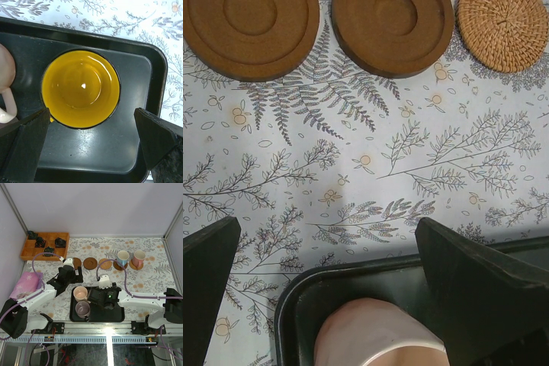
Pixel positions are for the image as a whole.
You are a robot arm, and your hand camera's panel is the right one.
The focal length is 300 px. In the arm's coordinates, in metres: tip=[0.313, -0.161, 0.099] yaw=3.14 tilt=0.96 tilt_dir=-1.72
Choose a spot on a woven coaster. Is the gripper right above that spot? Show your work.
Woven coaster: at (504, 31)
Spot straight below the gripper: (305, 218)
Gap right in the image: about 0.186 m
Gap up in the image: about 0.173 m
Image right, in the arm's axes = (cos(yaw), sin(yaw)) = (cos(3.14), sin(3.14)) = (-1.000, 0.002)
Image up, in the arm's axes = (-sin(yaw), cos(yaw)) = (-0.002, -1.000)
Move = gap right * image right + gap up * image up = 0.186 * (-1.000, 0.002) + 0.173 * (-0.002, -1.000) = (-0.186, -0.173) m
Goal = tip + move = (0.313, -0.161) + (-0.186, -0.173) = (0.127, -0.334) m
Length of the move = sqrt((-0.186)^2 + (-0.173)^2) = 0.254 m
Lined up (within 0.02 m)? 0.254 >= 0.02, so no
